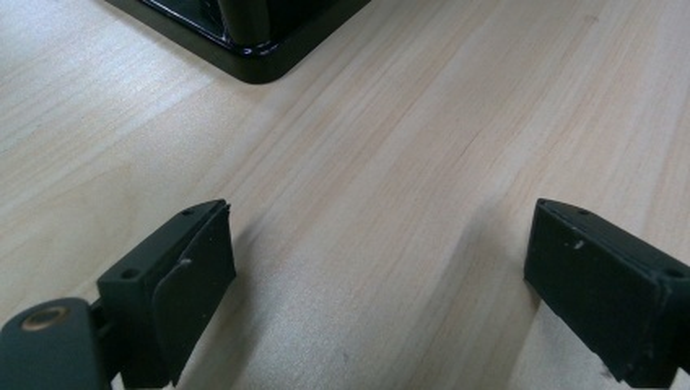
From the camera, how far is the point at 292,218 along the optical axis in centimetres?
10.9

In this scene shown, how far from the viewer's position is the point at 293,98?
0.13 m

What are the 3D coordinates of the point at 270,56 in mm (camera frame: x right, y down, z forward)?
(-27, -50, 127)

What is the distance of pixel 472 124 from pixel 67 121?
14.6 cm

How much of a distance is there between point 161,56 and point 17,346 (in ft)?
0.41

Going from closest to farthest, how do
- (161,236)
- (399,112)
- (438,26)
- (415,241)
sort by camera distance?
(161,236) < (415,241) < (399,112) < (438,26)

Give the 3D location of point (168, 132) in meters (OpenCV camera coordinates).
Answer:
(-0.063, -0.022, 0.124)

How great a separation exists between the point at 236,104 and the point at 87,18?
0.09 meters

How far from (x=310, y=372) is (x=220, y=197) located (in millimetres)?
59

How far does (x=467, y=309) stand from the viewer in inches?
3.83

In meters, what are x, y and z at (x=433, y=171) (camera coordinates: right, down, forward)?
(0.029, -0.008, 0.118)

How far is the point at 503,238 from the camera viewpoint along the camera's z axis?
0.11 metres

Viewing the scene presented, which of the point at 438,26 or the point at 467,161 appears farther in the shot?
the point at 438,26

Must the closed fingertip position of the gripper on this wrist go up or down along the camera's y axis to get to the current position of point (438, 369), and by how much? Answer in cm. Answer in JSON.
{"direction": "down", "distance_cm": 3.7}

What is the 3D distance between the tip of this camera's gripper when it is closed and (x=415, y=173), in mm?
21

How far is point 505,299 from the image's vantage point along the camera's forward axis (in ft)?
0.32

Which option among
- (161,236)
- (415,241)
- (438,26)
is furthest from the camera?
(438,26)

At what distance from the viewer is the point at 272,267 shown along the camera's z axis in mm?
102

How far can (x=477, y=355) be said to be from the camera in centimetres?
9.2

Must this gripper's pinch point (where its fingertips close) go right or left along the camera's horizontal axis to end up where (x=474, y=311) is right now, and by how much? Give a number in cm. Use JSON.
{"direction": "right", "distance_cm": 2.6}

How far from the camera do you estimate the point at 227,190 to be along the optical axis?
0.11 m

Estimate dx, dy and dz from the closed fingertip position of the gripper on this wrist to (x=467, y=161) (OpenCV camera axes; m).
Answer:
(0.032, -0.019, 0.006)

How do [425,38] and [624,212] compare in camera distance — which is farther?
[425,38]

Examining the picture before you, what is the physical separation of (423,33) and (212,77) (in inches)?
3.51

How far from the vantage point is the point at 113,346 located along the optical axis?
2.27 inches

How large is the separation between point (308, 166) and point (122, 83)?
0.08 meters

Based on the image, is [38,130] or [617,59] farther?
[617,59]
